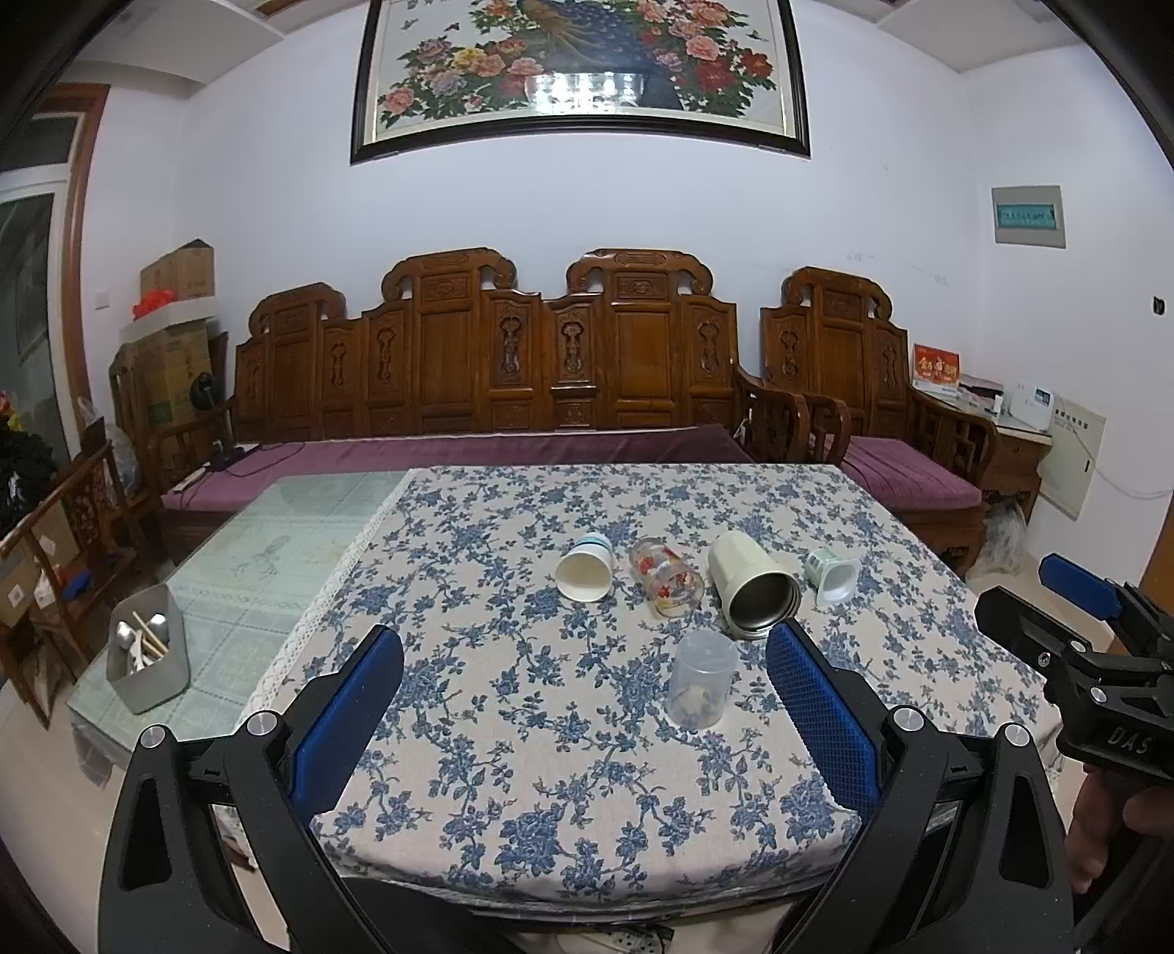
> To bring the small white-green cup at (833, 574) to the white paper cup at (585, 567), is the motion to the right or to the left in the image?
left
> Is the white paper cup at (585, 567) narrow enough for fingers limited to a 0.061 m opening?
nope
